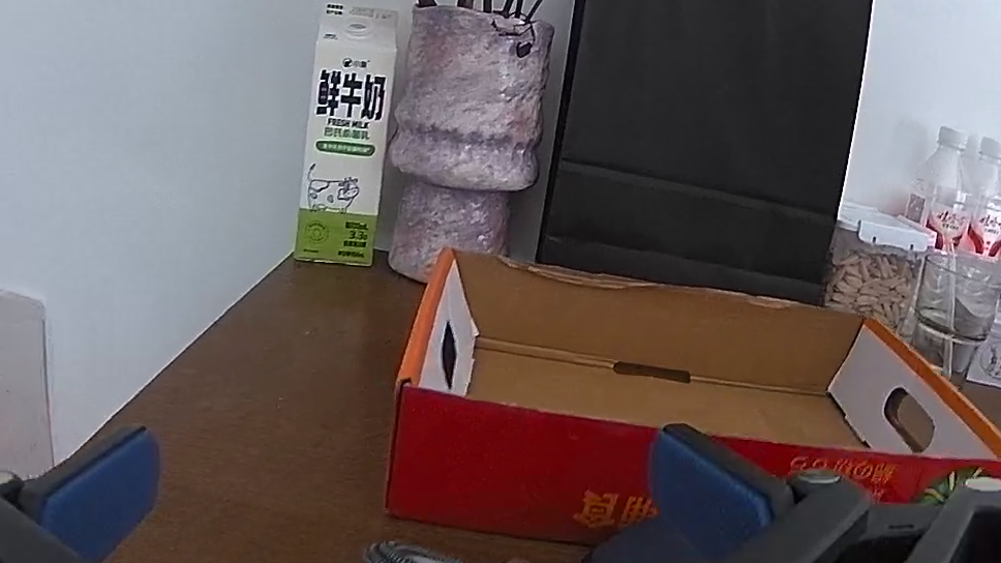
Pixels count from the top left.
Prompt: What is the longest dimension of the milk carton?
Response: It's 22.4 centimetres long.

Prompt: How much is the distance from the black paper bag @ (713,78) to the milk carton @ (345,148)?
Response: That's roughly 31.5 centimetres.

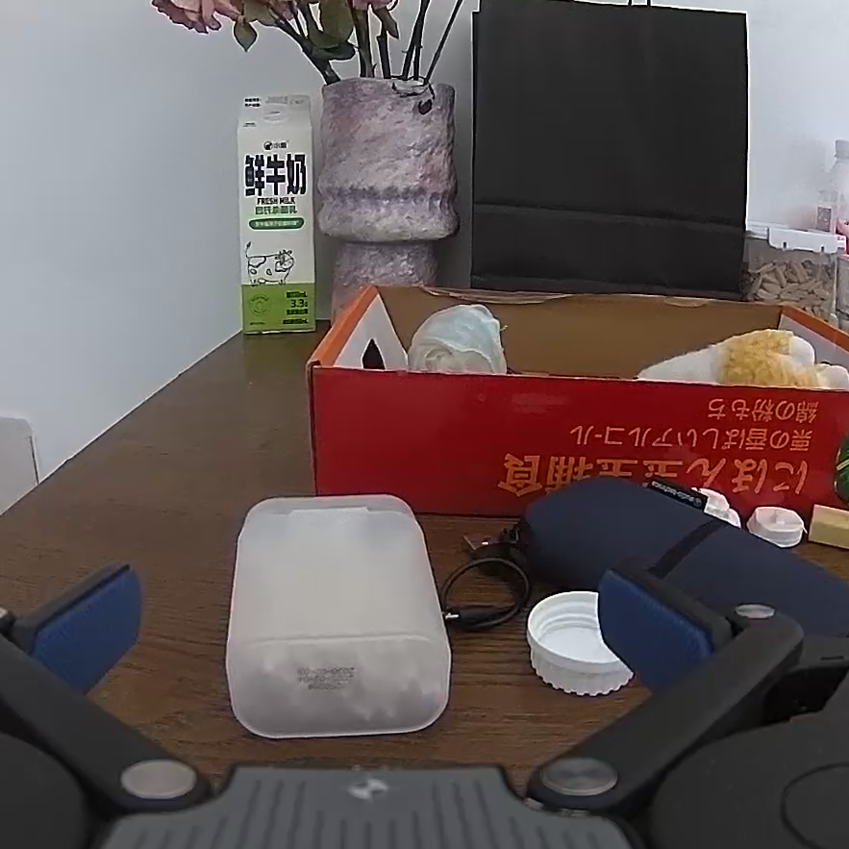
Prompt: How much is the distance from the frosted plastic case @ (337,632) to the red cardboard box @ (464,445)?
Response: That's roughly 14.0 centimetres.

